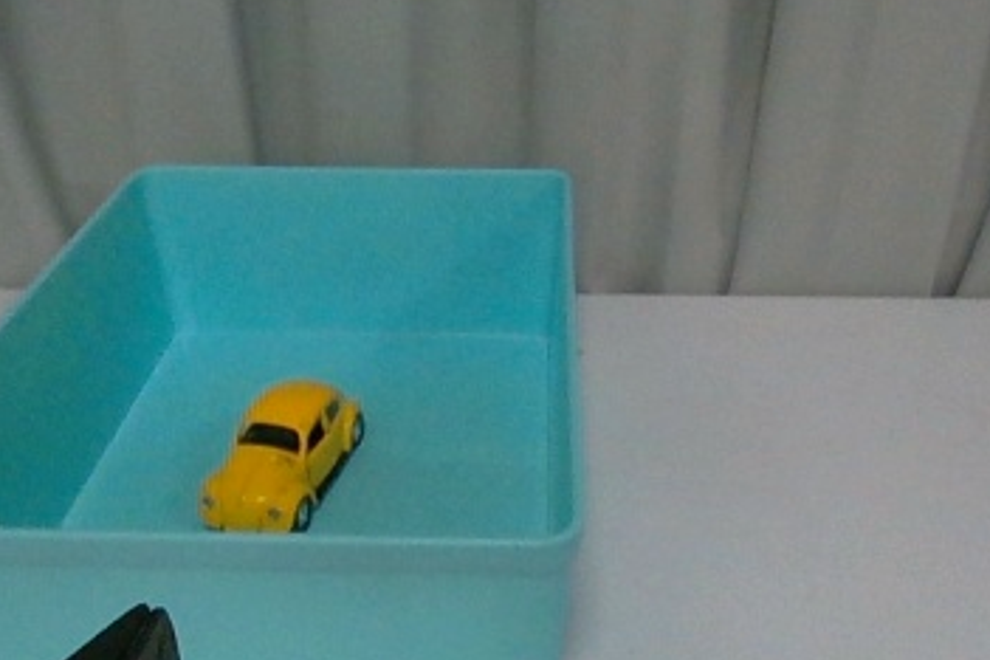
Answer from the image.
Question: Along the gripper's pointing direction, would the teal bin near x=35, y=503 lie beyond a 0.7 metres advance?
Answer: no

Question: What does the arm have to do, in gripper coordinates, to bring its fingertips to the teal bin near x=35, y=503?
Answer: The gripper should go 0.210 metres left, 0.214 metres down and 0.307 metres forward.

